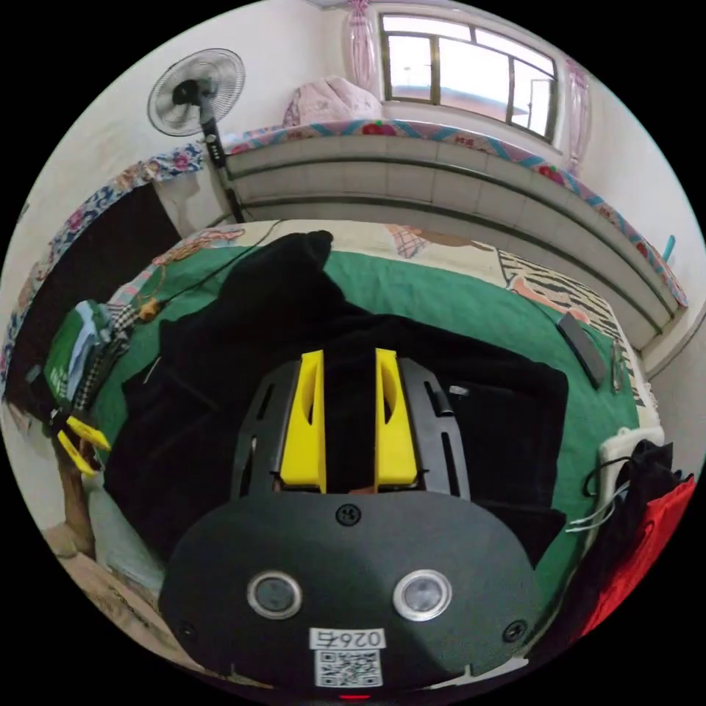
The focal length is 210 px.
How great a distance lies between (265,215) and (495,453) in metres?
1.715

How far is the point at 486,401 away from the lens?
0.260 metres

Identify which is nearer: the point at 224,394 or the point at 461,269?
the point at 224,394

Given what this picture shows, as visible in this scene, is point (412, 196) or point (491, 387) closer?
point (491, 387)

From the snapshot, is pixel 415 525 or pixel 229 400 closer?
pixel 415 525

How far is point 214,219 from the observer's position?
1.097m

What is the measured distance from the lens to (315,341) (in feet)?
1.052

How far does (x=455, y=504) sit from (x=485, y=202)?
123.9 cm

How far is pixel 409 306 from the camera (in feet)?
1.278

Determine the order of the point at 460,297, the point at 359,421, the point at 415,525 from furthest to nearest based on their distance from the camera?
the point at 460,297 > the point at 359,421 > the point at 415,525

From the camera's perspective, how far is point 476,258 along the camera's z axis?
1.612ft

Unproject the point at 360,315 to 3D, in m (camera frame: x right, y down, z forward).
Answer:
(0.009, -0.075, 0.356)

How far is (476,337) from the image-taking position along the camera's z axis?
34.3cm

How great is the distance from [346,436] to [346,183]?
4.090ft

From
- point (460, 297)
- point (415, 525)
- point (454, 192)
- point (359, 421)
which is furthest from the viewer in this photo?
point (454, 192)

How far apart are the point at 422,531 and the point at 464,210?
4.106 ft

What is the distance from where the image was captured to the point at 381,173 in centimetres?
80.7

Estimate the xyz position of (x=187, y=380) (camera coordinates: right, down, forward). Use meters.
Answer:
(-0.296, 0.039, 0.292)

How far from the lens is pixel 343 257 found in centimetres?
48.3

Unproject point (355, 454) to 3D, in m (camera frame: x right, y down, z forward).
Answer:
(0.000, 0.113, 0.227)

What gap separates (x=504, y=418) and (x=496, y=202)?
1.095m

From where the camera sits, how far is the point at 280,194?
1.033 meters

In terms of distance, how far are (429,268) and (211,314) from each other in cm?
49.4
